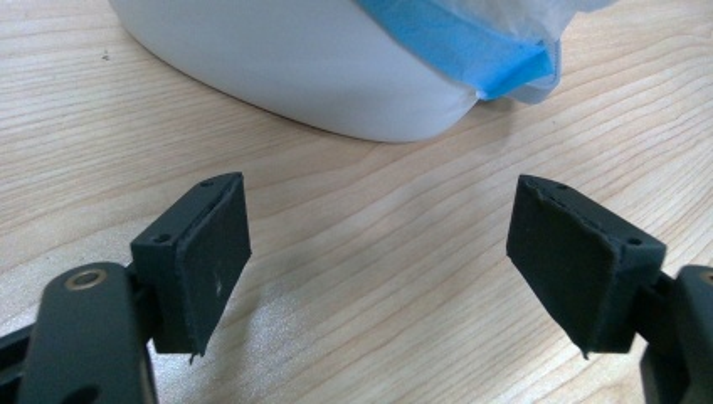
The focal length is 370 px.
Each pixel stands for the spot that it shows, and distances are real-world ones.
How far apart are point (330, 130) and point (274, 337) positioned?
0.279 feet

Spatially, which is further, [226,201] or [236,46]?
[236,46]

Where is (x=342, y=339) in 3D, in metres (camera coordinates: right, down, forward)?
(-0.005, 0.045, 0.120)

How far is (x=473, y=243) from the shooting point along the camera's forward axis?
150mm

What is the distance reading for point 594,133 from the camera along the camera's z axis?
205mm

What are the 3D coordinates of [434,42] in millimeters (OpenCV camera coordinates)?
(24, -49, 111)

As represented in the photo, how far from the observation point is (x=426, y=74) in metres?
0.125

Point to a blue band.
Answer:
(470,51)

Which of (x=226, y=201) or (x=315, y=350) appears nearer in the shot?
(x=226, y=201)

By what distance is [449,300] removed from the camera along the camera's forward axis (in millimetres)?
135

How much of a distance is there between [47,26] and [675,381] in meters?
0.234

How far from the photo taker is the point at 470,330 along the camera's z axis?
131mm

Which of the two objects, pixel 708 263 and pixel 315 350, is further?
pixel 708 263

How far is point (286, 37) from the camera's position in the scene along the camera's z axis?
12.0 cm

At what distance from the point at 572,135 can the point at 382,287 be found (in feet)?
0.478

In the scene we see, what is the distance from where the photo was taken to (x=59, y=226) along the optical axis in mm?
116

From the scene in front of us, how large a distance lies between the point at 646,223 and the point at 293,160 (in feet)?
0.571

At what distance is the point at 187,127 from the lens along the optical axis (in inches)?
5.74
